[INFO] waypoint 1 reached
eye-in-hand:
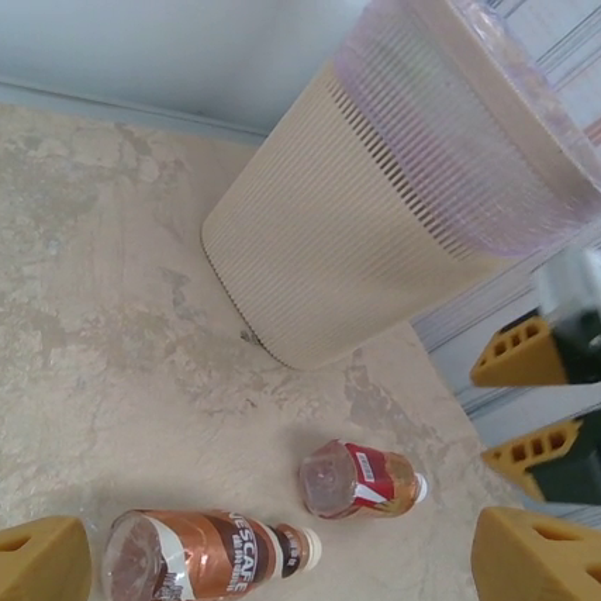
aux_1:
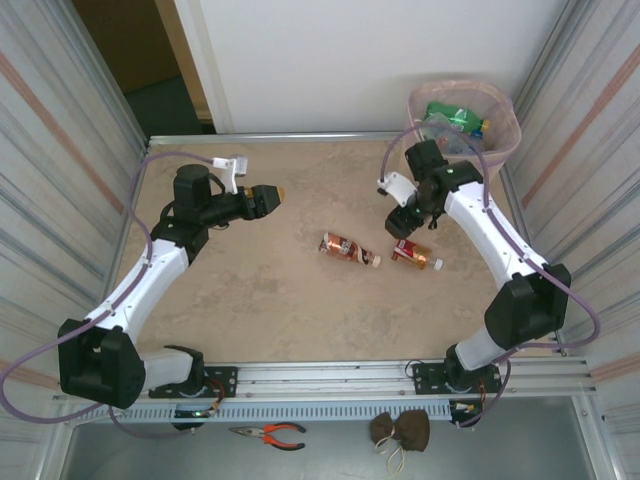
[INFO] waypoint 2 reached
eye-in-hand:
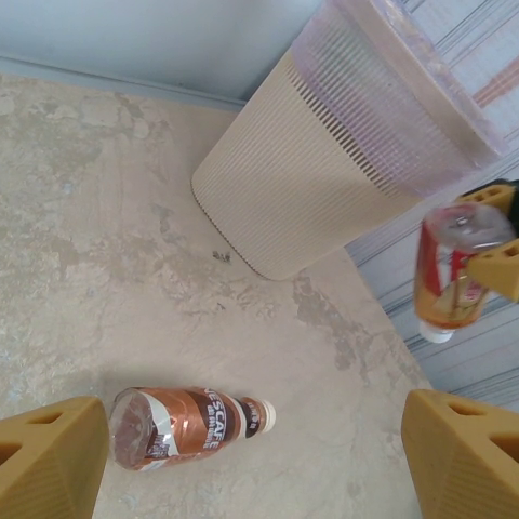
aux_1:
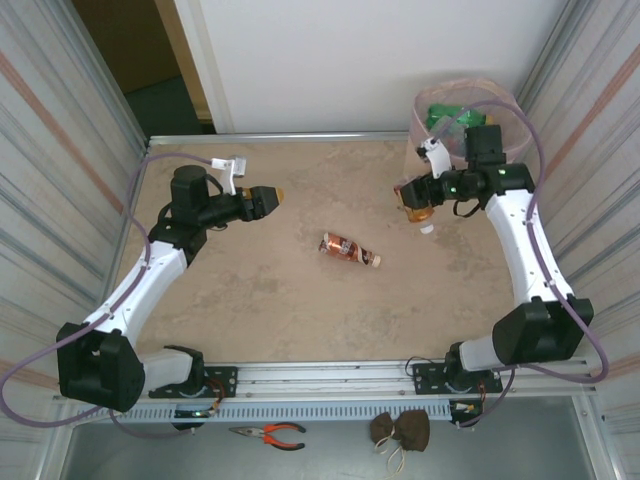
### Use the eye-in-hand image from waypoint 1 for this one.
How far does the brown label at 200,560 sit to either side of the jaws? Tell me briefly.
Roughly 0.041 m to the left.

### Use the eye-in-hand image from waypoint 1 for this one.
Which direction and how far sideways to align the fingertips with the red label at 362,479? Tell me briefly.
0.069 m to the right.

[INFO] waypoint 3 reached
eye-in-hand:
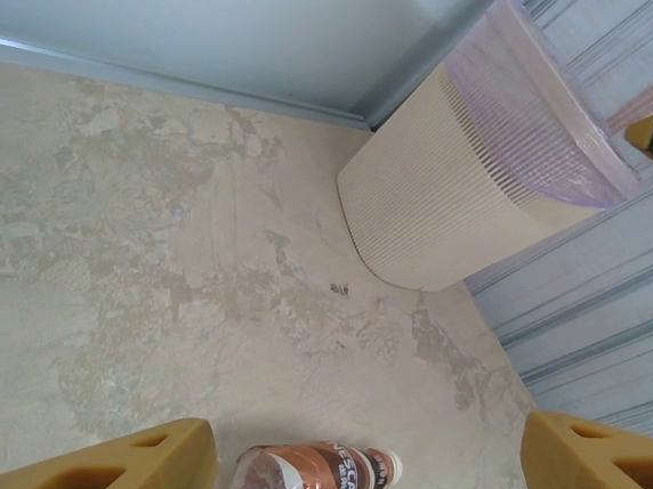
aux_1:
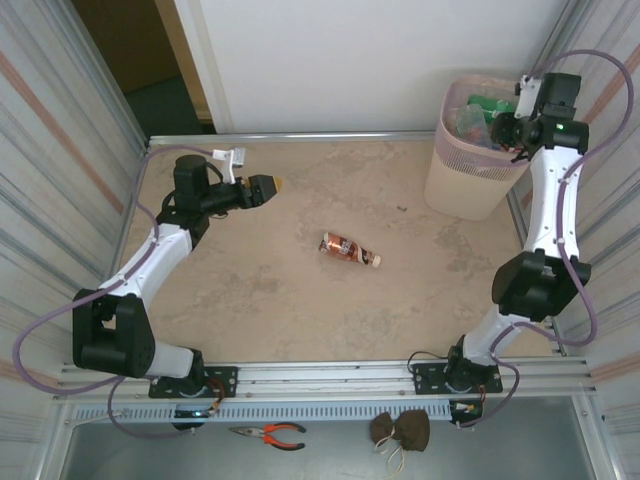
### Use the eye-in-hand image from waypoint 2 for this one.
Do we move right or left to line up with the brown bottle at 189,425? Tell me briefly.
Left, that's it.

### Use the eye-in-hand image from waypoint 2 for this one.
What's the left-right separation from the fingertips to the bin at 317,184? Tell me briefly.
0.068 m to the right, roughly.

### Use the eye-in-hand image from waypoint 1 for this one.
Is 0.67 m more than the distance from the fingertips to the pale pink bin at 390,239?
Yes.

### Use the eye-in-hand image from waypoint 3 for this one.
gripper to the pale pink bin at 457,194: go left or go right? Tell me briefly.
Easy: right.

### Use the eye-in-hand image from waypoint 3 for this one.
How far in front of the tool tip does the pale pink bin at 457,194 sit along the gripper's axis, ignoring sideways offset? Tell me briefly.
Roughly 0.347 m ahead of the tips.

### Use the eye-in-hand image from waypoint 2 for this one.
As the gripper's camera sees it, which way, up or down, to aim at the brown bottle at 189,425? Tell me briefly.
Direction: down.

